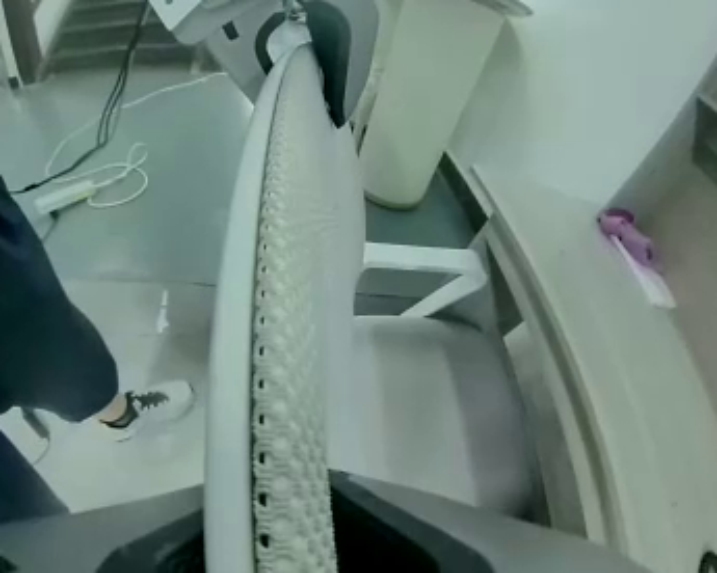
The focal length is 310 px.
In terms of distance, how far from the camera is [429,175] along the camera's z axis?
1154mm

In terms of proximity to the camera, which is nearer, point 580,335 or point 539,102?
point 580,335

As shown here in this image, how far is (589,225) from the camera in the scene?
584 mm

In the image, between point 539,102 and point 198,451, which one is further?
point 539,102

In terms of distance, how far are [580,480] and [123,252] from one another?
1.099 metres

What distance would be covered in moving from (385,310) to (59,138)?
5.267 feet

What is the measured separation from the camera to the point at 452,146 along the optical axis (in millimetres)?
1452

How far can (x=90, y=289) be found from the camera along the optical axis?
2.177 feet

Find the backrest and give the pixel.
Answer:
[287,295]

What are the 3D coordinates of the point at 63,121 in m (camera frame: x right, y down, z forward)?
(-1.412, -0.874, 1.054)

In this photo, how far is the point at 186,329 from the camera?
0.887 metres

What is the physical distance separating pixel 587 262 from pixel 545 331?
0.556ft

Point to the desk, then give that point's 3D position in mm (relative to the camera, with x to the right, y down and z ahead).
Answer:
[580, 358], at (272, 81, 341)

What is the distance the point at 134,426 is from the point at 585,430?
0.951 m

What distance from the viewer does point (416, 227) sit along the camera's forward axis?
114.8 cm

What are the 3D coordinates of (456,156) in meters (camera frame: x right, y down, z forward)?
(0.463, -0.605, 1.416)

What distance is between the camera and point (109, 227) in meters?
0.771

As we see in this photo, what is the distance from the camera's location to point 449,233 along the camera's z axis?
3.879 ft

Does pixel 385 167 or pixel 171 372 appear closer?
pixel 171 372
